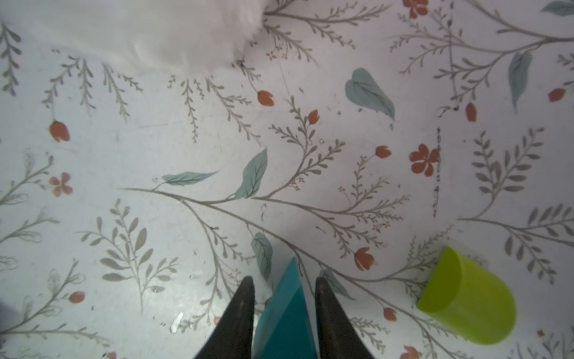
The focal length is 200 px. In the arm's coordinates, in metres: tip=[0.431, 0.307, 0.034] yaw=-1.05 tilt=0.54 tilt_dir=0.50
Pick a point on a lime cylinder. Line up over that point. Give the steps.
Lime cylinder: at (467, 298)
Where the gripper would land: (285, 280)
Offset right in the image ≈ 0.084 m
Offset up in the image ≈ -0.002 m
Image right, in the arm's axes = (cos(yaw), sin(yaw)) = (cos(-1.05), sin(-1.05)) = (0.498, -0.867)
Image up, in the arm's axes = (-sin(yaw), cos(yaw)) = (0.867, 0.498)
Move = offset right × image right + offset up × image up = 0.084 × (0.498, -0.867) + (-0.002) × (0.867, 0.498) = (0.040, -0.074) m
Target = tip + move = (0.431, 0.307) + (0.040, -0.074) = (0.471, 0.233) m
Length of the move = √(0.040² + (-0.074)²) = 0.084 m
Lined up before the move (within 0.02 m)? 0.084 ≥ 0.02, so no
